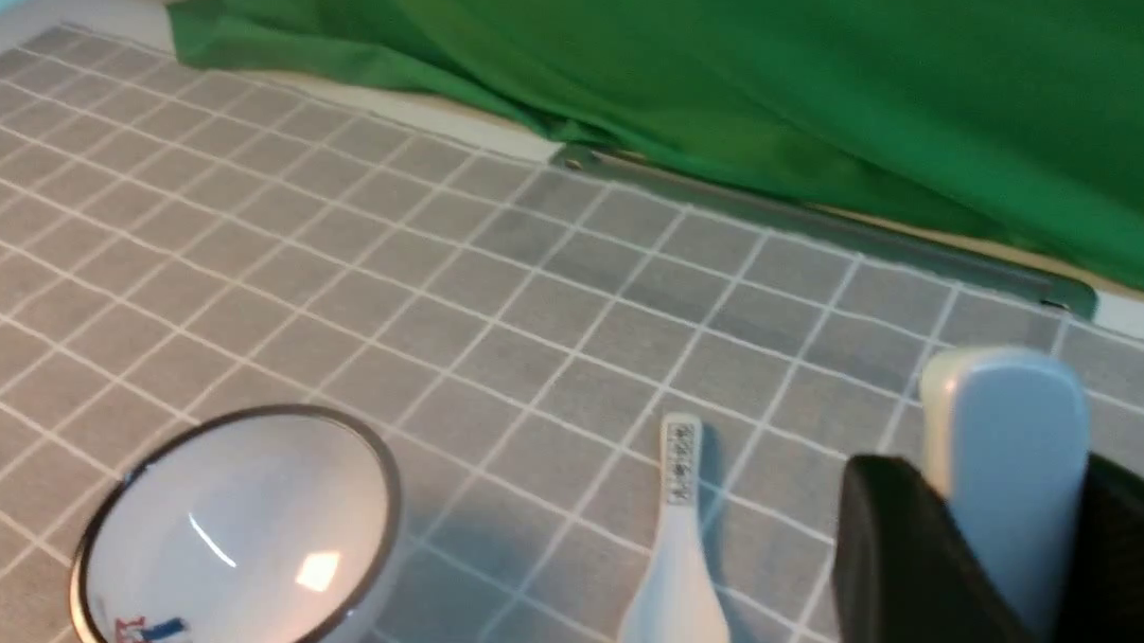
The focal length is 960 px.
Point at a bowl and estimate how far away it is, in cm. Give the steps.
Location: (240, 551)
Edges: (89, 523), (400, 523)
Size in the image = 400 - 89 = 311 px
True size: about 11.3 cm
Depth = focal length * true size / size in the image = 960 * 11.3 / 311 = 34.9 cm
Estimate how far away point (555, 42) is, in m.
0.568
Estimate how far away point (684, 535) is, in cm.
36.8
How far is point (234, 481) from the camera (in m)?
0.373
